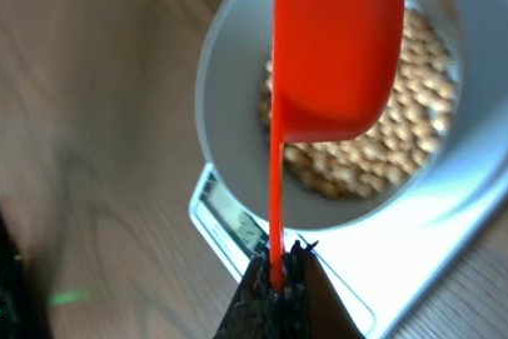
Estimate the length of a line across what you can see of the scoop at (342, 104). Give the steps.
Physical span ≈ 2.7 cm
Edge pixels: (272, 103), (383, 106)
Span in pixels = sqrt((383 - 272)^2 + (106 - 103)^2) = 111 px
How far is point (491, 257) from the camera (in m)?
0.190
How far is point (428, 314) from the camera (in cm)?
20.4
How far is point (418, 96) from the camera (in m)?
0.172
